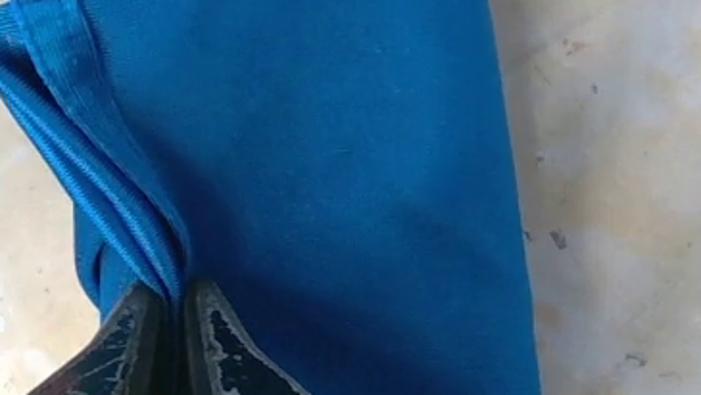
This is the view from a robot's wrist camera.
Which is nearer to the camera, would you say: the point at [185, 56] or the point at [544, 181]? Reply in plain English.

It's the point at [185, 56].

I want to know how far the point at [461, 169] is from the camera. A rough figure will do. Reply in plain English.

It's 13 cm away.

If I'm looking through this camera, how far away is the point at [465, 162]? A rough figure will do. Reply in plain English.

It's about 13 cm away.

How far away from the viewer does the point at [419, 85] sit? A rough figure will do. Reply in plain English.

Around 13 cm.

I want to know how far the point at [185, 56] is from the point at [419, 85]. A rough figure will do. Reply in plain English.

Roughly 4 cm.

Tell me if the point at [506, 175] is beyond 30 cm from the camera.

no

